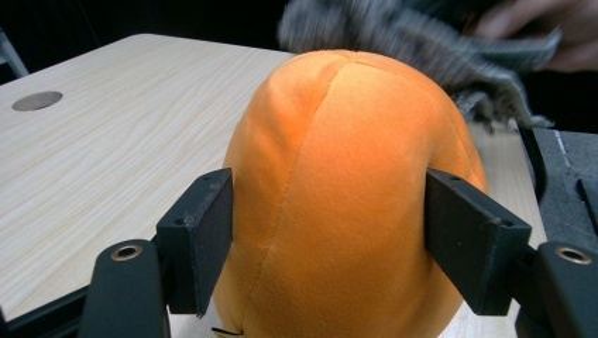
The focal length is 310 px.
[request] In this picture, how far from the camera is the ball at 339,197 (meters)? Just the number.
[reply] 0.080
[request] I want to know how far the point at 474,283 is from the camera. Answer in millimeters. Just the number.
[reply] 69
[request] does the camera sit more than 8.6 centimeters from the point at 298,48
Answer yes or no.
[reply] Yes.
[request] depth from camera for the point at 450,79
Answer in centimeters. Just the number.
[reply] 15.7
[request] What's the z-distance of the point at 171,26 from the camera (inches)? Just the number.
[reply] 41.5
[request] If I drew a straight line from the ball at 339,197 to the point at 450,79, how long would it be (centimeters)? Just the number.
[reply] 11.6
